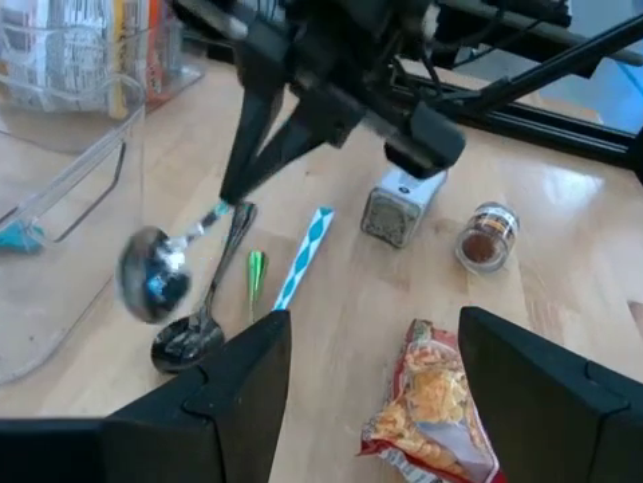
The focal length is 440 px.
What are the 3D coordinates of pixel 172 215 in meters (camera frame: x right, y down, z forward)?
(-0.116, -0.020, 0.340)

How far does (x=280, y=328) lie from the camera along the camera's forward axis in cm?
9.3

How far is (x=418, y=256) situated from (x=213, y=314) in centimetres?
16.9

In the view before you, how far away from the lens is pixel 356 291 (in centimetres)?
31.5

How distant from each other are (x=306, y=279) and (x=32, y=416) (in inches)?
6.94

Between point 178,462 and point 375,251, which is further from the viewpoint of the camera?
point 375,251

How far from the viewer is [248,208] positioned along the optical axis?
35.9 centimetres

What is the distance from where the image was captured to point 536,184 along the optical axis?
47.2cm

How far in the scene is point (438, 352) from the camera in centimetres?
25.2

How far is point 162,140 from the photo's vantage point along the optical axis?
0.41m

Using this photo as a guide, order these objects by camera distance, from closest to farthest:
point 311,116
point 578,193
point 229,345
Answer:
1. point 229,345
2. point 311,116
3. point 578,193

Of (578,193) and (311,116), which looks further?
(578,193)

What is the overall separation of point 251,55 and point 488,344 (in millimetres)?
181

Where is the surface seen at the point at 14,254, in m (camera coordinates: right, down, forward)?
(-0.202, 0.008, 0.287)

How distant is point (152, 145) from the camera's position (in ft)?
1.32

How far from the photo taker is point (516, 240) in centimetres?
39.3
